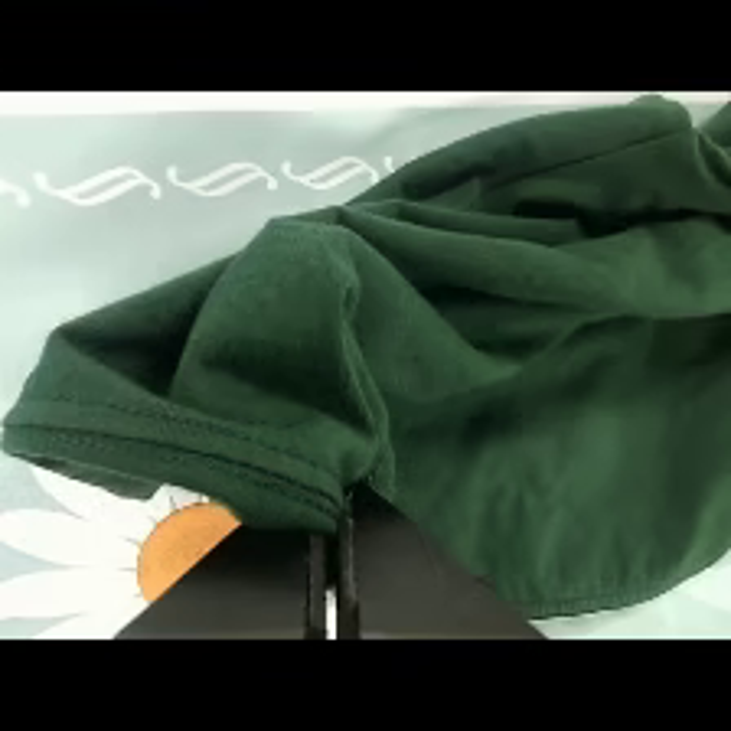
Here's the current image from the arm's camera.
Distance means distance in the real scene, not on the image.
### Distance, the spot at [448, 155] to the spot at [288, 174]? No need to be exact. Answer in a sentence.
The direct distance between the spot at [448, 155] and the spot at [288, 174] works out to 5 cm.

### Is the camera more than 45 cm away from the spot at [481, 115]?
Nope.

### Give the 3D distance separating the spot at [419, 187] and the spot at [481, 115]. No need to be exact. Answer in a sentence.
From the spot at [419, 187] to the spot at [481, 115] it is 5 cm.

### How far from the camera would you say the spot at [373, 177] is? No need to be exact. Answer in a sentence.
The estimated depth of the spot at [373, 177] from the camera is 25 cm.

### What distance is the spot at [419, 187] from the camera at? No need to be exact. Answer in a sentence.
The spot at [419, 187] sits 23 cm from the camera.

